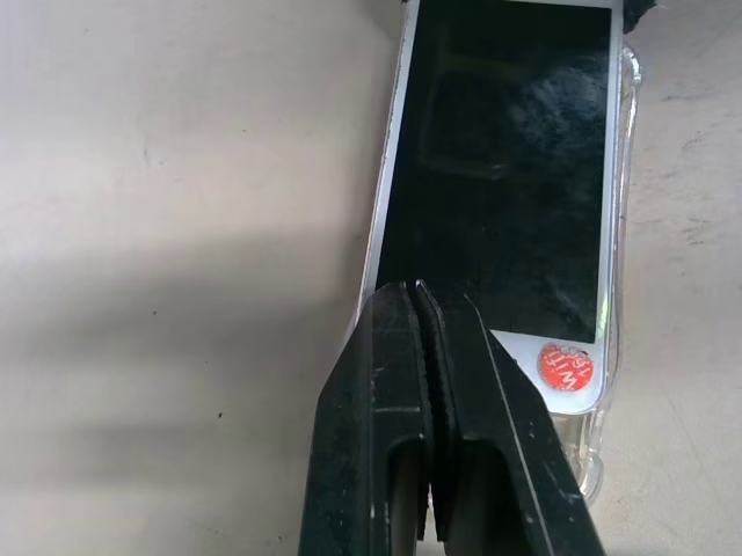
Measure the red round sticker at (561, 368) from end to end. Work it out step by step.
Real size: about 1.1 cm
Edges: (538, 362), (591, 376)
Apparent size = sqrt((591 - 538)^2 + (376 - 362)^2) = 55 px
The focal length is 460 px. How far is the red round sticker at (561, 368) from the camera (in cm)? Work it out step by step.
Distance from the camera = focal length * real size / apparent size = 460 * 1.1 / 55 = 9.2 cm
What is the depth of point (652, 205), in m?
0.114
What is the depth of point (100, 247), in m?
0.121
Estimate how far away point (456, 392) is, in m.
0.062
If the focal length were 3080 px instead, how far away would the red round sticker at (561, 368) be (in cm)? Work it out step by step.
Distance from the camera = focal length * real size / apparent size = 3080 * 1.1 / 55 = 61.6 cm
